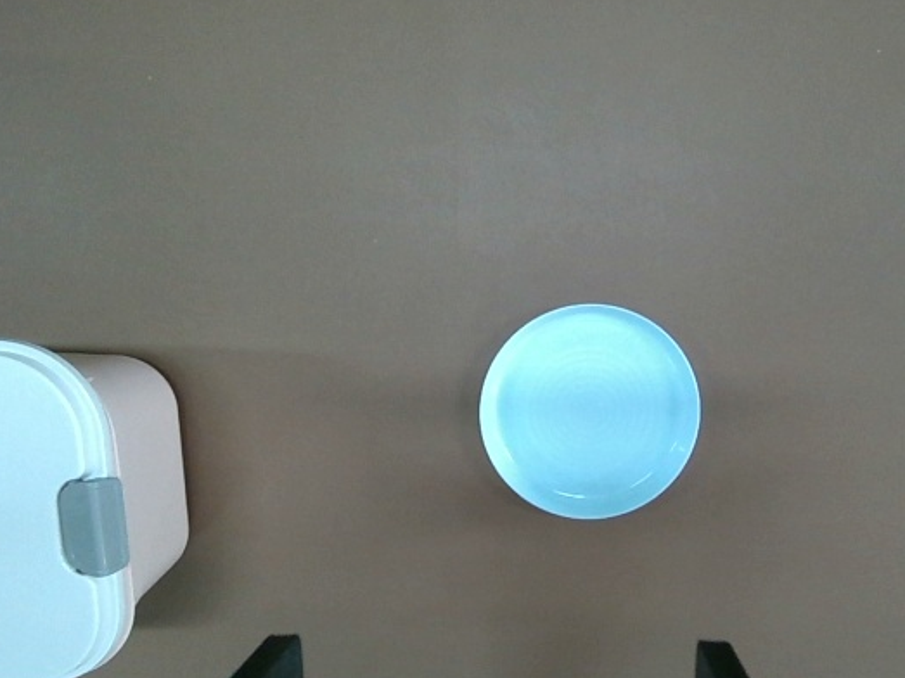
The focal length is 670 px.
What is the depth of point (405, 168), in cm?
53.8
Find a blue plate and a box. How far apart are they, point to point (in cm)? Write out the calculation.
Blue plate: at (592, 412), depth ≈ 57.9 cm
Box: at (70, 516), depth ≈ 42.7 cm
Offset across the image ≈ 35.2 cm
Depth offset = 57.9 - 42.7 = 15.2 cm
Total distance = √(offset across the image² + depth offset²) = √(35.2² + 15.2²) = 38.3 cm
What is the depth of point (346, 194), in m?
0.541
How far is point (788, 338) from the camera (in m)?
0.569
